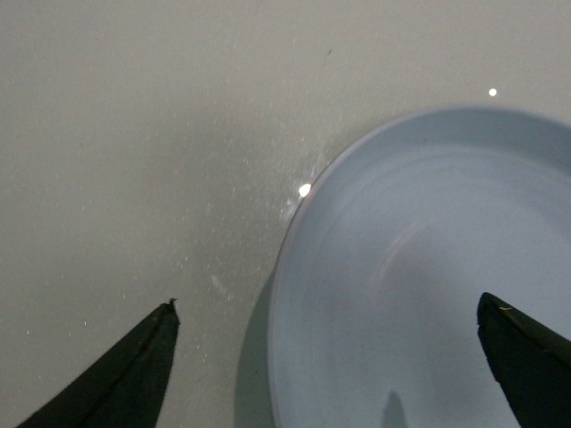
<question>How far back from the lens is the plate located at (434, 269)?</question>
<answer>16.3cm or so.</answer>
